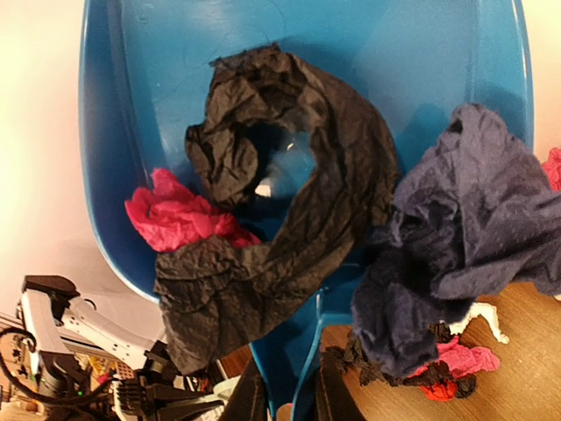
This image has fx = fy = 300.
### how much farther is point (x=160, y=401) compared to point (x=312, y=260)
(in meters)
about 0.201 metres

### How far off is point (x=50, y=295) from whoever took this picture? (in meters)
about 0.428 metres

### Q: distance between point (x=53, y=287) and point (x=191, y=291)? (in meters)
about 0.575 metres

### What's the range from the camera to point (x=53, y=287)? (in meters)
about 0.440 metres

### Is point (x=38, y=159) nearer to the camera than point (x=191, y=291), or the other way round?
point (x=191, y=291)

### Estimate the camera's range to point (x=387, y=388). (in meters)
about 0.340 metres

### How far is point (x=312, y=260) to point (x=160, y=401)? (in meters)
about 0.330 metres

